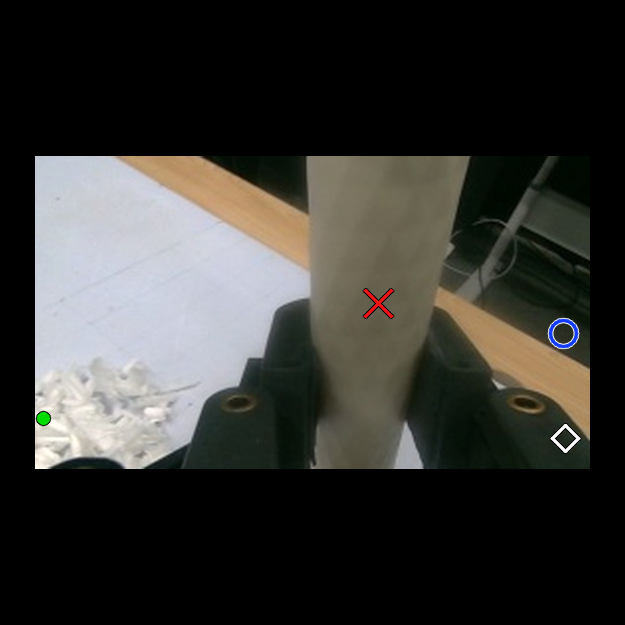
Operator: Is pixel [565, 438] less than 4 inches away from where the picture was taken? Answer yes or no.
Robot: yes
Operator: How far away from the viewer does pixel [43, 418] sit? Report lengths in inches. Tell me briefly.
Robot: It's 8.5 inches away.
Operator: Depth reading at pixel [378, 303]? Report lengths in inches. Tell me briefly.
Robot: The depth is 2.9 inches.
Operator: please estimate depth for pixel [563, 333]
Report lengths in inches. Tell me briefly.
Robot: About 57.1 inches from the camera.
